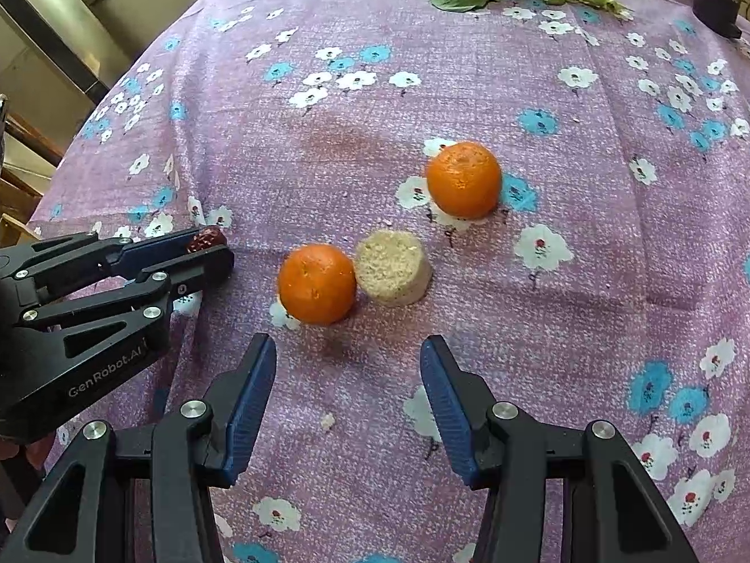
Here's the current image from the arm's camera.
Input: Does the purple flowered cloth located at (633, 285) have to move left or right to be centred horizontally in the picture?
Output: Left.
Input: The mandarin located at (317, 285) is the target. Which way does the purple flowered cloth located at (633, 285) have to move in the image to reach it, right or left?
Output: Left.
Input: With fingers that open to 10 mm, is the mandarin too wide for the gripper to close around it?
Output: Yes.
